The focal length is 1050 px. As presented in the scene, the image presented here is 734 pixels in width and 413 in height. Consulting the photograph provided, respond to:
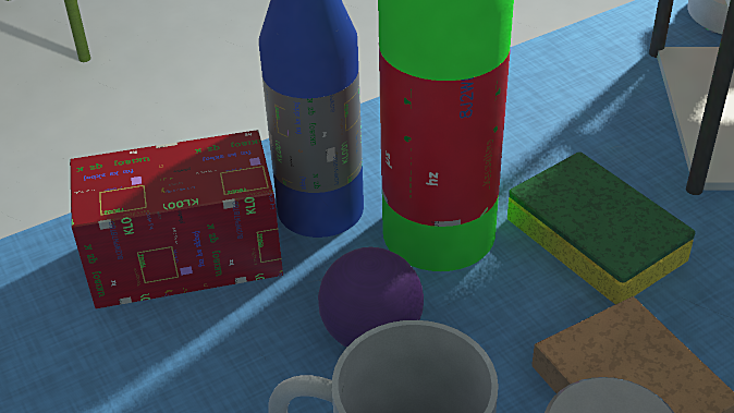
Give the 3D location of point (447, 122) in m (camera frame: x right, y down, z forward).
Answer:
(0.046, -0.048, 0.596)

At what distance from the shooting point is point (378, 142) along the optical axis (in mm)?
778

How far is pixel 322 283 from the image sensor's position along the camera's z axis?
1.995 feet

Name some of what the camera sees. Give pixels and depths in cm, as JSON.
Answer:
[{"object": "sponge", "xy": [600, 227], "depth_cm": 66.4}, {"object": "mug", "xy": [401, 407], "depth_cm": 55.6}, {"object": "box", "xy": [174, 218], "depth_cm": 62.5}, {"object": "ball", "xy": [368, 293], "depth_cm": 58.7}]

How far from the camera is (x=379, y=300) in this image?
0.586 m

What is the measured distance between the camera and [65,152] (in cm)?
221.7

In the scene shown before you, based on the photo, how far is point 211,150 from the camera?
0.661m

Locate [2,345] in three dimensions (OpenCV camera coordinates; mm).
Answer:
(-222, 85, 639)

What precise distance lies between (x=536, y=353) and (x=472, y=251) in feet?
0.304

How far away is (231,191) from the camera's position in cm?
63.1

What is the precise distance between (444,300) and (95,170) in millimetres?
232

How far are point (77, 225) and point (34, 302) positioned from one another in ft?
0.276

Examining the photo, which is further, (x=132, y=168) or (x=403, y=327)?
(x=132, y=168)

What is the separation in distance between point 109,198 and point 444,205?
0.202m

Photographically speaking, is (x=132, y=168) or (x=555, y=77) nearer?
(x=132, y=168)

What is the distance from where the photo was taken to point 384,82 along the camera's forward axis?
0.605m

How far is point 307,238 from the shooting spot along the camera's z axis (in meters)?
0.703
